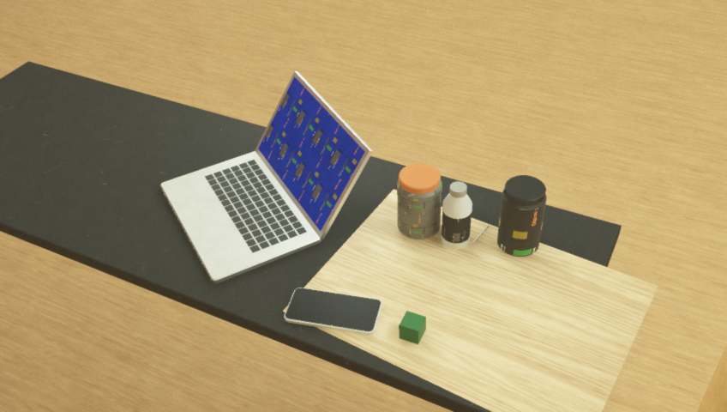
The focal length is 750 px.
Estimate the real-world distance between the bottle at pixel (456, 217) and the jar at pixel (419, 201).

0.07 metres

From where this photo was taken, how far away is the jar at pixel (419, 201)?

1.34 metres

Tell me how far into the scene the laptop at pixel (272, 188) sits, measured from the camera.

1.52 metres

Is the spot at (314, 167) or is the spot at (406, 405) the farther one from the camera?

the spot at (406, 405)

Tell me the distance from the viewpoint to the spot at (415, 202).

1.34 metres

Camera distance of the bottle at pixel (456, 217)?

1.33 metres

